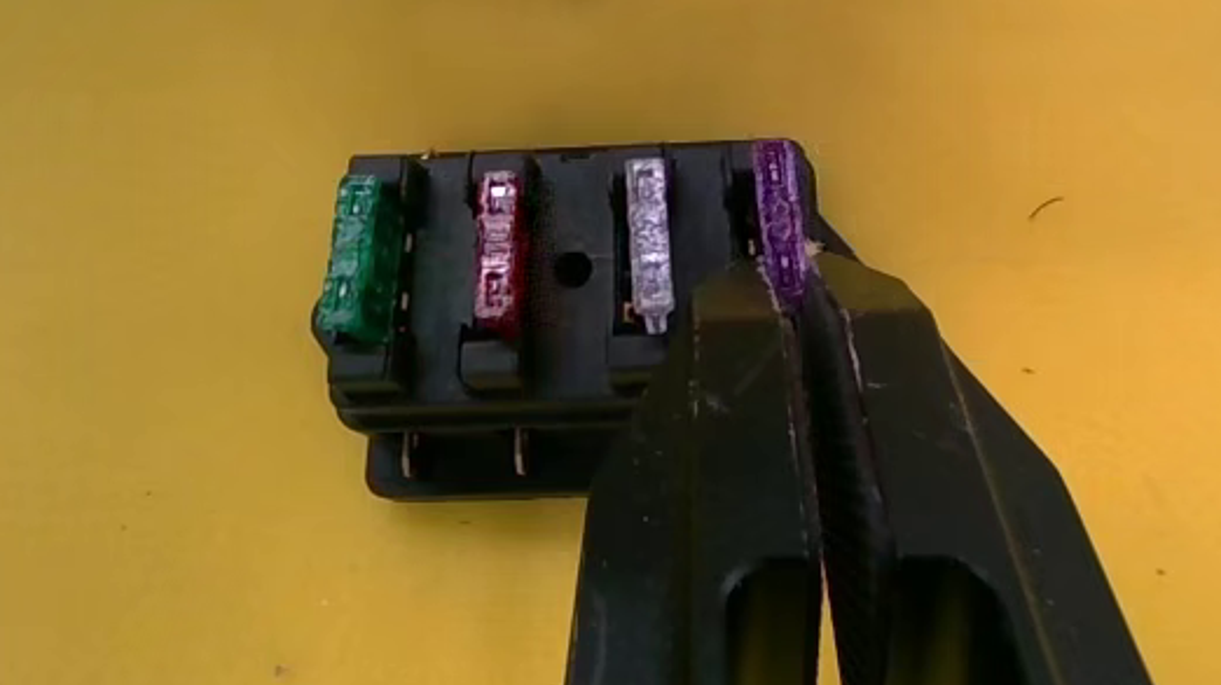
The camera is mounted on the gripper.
What's the camera's distance to the green fuse at (356, 307)? A rough figure will do.
113 mm
What's the camera's distance to the purple fuse at (777, 181)? A rough figure will do.
112 mm
What's the camera's distance to the red fuse at (501, 237)? A rough figure will do.
119 mm
From the image, estimate how long the green fuse at (356, 307) really is. A rough figure will do.
21 mm
